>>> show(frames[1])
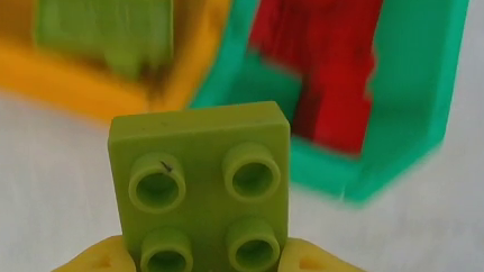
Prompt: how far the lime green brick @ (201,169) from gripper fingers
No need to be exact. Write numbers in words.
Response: Three centimetres.

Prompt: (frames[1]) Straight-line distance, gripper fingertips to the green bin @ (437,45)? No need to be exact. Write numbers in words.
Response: Nineteen centimetres.

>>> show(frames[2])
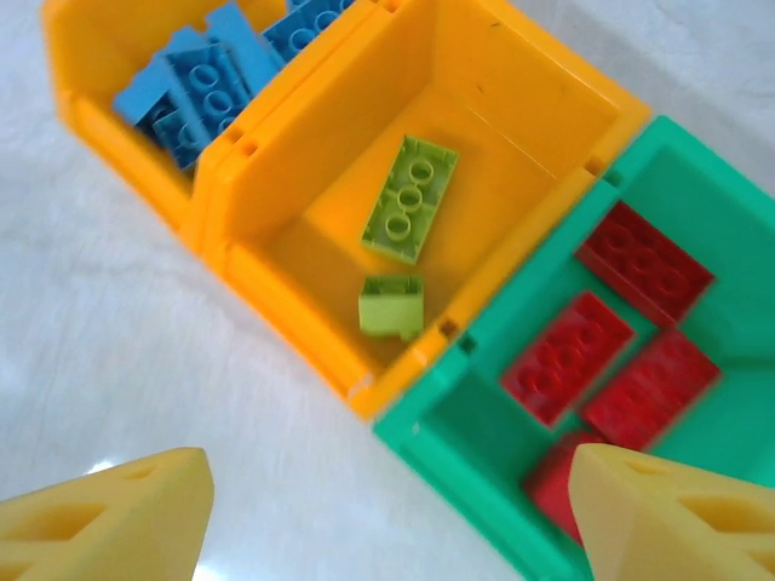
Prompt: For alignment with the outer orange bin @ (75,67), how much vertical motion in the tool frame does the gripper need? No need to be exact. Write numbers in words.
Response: Up: seven centimetres.

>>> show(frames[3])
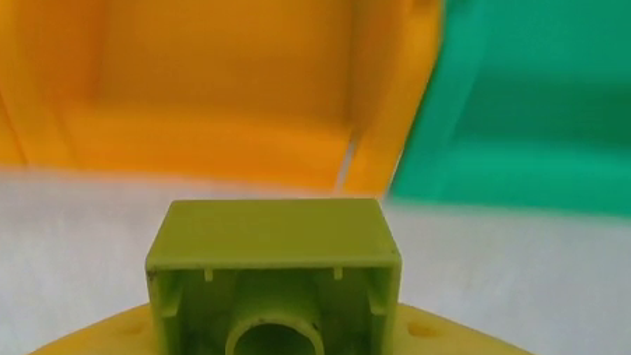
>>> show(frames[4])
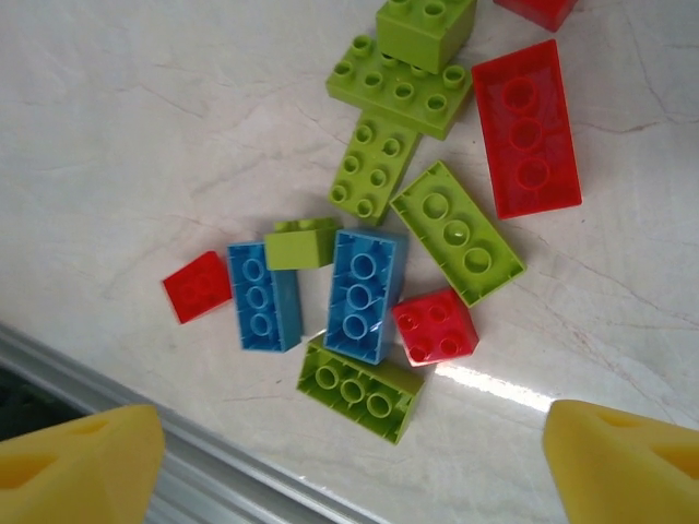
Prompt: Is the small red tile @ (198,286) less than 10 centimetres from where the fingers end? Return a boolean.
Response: False

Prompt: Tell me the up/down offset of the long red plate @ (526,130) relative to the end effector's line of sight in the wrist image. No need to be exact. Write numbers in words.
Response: Up: four centimetres.

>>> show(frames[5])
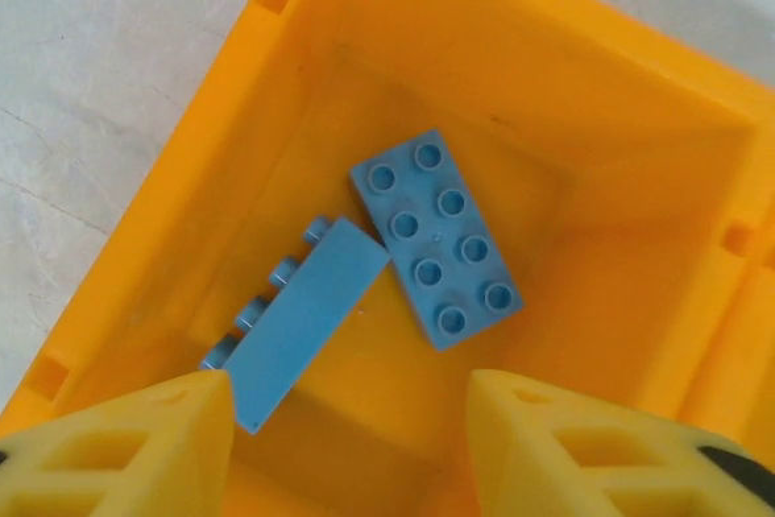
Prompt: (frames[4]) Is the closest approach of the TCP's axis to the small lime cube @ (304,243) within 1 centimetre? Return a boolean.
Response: False

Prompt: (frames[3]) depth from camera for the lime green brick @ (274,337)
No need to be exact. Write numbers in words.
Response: Seven centimetres.

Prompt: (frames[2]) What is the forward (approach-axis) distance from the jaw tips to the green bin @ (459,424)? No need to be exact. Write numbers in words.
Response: Thirteen centimetres.

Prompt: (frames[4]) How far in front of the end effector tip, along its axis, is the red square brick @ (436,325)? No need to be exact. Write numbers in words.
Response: Ten centimetres.

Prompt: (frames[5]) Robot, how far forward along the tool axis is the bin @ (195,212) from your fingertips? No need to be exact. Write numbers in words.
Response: Three centimetres.

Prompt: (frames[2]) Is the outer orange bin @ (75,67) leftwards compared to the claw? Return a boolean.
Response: True

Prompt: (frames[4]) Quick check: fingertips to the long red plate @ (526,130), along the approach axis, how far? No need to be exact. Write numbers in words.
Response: Eleven centimetres.

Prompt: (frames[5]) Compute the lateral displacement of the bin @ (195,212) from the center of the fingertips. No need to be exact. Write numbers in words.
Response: Left: three centimetres.

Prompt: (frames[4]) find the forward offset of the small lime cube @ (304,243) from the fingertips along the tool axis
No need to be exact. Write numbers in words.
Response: Thirteen centimetres.

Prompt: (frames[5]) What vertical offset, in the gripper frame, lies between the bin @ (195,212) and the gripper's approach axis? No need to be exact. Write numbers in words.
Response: Up: two centimetres.

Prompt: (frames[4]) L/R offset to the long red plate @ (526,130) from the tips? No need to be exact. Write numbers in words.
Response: Right: seven centimetres.

